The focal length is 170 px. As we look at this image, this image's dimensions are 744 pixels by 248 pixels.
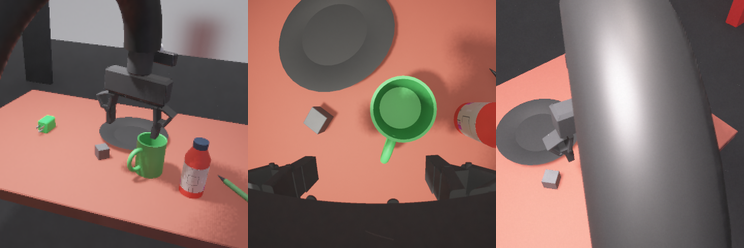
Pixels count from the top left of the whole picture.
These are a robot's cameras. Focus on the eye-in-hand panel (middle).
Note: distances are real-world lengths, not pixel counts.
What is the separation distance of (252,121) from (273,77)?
0.316 feet

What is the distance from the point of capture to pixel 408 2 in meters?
0.220

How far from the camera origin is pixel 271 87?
0.264 metres

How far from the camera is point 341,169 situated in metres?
0.263

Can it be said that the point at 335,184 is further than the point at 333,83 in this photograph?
Yes

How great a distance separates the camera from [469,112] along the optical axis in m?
0.183

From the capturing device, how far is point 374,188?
26.0cm

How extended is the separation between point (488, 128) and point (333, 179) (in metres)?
0.235

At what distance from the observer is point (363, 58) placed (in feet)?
0.753

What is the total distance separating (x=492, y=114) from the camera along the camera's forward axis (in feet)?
0.456

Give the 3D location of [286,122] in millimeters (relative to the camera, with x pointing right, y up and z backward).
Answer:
(-145, 2, -267)

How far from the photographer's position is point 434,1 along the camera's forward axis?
0.703 ft

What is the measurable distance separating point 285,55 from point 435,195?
28.1cm

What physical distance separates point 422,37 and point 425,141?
0.158 m

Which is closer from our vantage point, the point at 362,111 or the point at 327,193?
the point at 362,111

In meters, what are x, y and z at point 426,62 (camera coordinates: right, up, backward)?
(0.079, 0.091, -0.229)
